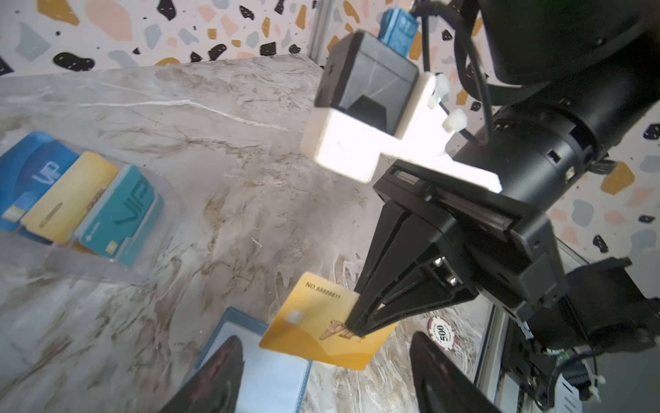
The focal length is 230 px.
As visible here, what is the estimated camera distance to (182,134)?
1.194ft

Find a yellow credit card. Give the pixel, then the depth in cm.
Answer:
(314, 340), 14.7 cm

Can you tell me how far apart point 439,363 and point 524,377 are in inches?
14.30

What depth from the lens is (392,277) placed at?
12.8 cm

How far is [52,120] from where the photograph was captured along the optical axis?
30.6cm

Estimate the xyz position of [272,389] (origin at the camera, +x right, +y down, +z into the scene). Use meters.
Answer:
(-0.050, 0.150, 0.217)

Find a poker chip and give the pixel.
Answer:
[440, 330]

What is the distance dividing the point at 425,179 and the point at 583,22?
8.1 cm

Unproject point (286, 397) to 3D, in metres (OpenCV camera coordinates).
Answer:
(-0.036, 0.157, 0.217)

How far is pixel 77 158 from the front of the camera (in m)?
0.234

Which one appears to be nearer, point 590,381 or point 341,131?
point 341,131

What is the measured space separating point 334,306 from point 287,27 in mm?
715

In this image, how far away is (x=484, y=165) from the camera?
126 millimetres

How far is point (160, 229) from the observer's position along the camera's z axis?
0.265 meters

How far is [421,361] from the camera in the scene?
0.084 metres

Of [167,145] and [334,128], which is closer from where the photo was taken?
[334,128]

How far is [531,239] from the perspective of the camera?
0.090 meters

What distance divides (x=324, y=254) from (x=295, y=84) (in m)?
0.433

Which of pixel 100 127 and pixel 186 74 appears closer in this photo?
pixel 100 127
